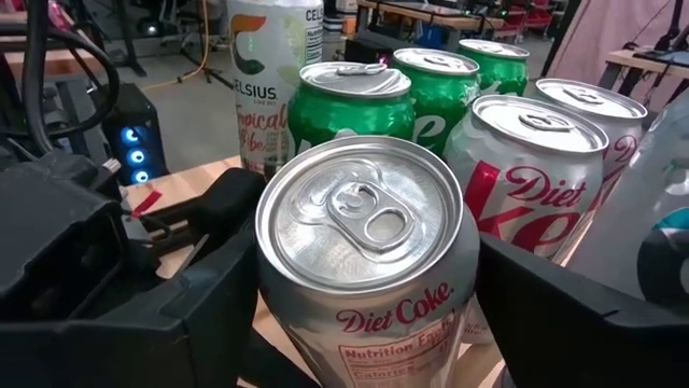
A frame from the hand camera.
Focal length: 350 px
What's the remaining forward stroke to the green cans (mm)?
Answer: 62
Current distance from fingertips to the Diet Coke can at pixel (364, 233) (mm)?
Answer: 24
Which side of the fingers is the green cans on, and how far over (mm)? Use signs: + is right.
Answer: -7
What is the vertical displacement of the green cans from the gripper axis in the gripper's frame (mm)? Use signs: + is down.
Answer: -40
